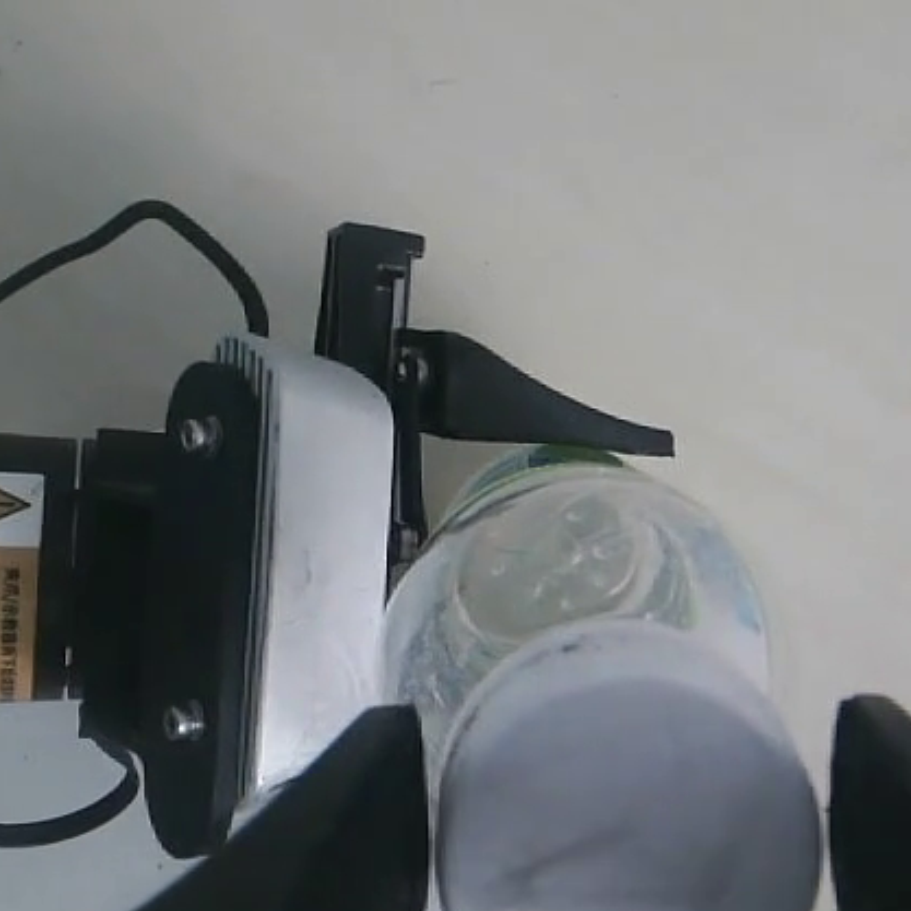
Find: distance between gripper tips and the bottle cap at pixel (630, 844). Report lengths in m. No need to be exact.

0.02

